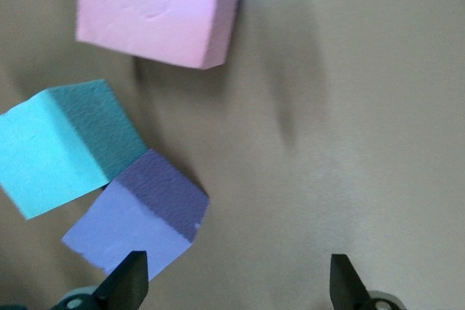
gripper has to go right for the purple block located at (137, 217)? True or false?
false
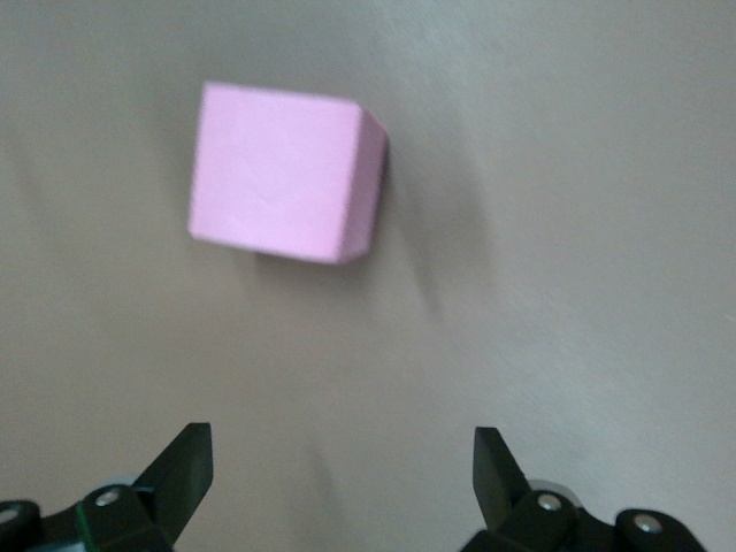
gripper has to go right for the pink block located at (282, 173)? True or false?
false
